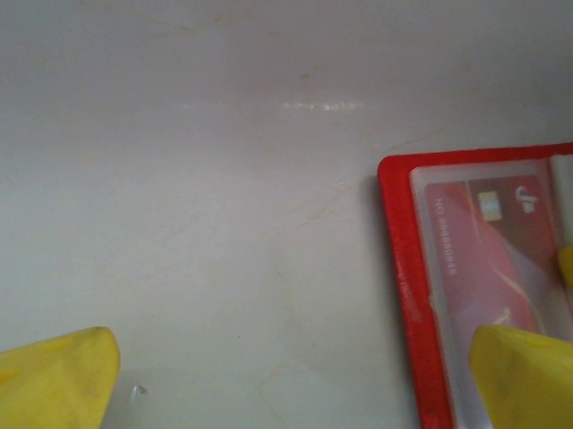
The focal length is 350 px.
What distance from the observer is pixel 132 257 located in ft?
0.411

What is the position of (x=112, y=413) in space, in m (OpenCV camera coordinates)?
(-0.058, 0.067, 0.116)

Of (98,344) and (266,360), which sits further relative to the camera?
(266,360)

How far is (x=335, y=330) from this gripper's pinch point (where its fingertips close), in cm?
4.0

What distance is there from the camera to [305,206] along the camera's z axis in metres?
0.136

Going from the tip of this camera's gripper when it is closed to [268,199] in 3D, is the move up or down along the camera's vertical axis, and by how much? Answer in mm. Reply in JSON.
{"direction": "up", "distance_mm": 40}

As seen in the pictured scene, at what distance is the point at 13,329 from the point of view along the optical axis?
0.385 ft

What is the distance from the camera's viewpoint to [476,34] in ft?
0.519

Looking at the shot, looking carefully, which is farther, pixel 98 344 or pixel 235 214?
pixel 235 214

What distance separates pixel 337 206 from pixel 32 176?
0.370 feet

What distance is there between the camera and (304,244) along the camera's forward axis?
13.3 centimetres

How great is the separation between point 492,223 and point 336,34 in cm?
10.0

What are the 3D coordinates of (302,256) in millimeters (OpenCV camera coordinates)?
(6, 16, 132)

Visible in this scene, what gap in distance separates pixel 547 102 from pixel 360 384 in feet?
0.483

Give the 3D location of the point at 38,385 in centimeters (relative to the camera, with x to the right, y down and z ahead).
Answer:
(-4.8, 3.3, 6.7)

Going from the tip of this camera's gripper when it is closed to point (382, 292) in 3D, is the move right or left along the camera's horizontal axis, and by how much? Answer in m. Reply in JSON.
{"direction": "right", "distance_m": 0.035}

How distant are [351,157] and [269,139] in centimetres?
3.3

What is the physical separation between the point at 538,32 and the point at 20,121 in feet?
0.736

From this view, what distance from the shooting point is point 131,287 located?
0.406ft

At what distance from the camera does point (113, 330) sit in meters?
0.121

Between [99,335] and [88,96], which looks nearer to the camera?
[99,335]

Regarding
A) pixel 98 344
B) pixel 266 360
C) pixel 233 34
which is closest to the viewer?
pixel 98 344

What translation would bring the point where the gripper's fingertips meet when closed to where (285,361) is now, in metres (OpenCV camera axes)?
(-0.002, 0.018, 0.032)

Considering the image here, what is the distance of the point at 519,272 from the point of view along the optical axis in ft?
0.424

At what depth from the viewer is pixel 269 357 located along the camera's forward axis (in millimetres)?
125

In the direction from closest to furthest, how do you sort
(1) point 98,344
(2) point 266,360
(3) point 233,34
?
1. (1) point 98,344
2. (2) point 266,360
3. (3) point 233,34

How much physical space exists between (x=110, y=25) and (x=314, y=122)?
0.091m
